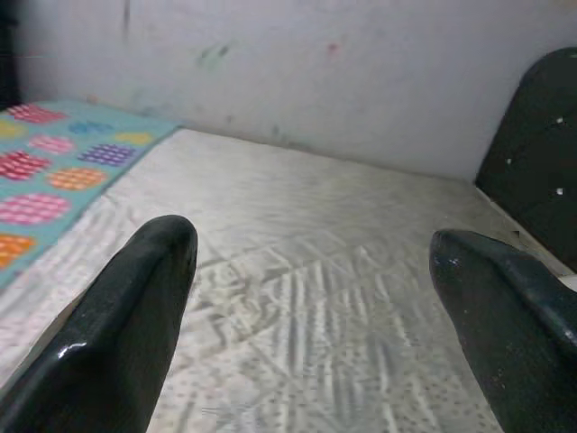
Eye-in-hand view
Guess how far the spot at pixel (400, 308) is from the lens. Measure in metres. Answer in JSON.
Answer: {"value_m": 0.703}
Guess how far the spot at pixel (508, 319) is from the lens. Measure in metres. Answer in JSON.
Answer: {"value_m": 0.069}
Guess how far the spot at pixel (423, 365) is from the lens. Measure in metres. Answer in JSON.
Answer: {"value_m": 0.586}
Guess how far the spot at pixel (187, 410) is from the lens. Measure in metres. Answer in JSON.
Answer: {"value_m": 0.448}
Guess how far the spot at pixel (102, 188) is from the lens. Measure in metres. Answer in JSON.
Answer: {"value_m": 0.876}
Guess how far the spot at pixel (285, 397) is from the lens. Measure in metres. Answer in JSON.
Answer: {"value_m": 0.488}
